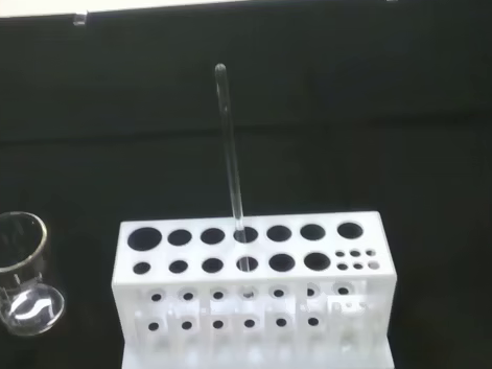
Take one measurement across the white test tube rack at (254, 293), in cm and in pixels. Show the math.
Real size ≈ 22.8 cm
Edge pixels: (114, 298), (394, 291)
Size in the image = sqrt((394 - 114)^2 + (298 - 291)^2) = 280 px
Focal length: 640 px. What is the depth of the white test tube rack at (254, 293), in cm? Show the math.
Distance from the camera = focal length * real size / size in the image = 640 * 22.8 / 280 = 52.1 cm
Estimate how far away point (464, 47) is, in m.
0.913
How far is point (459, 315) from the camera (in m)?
0.580
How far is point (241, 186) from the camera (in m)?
0.725
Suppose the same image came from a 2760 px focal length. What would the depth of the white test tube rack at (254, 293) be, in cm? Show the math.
Distance from the camera = focal length * real size / size in the image = 2760 * 22.8 / 280 = 224.7 cm
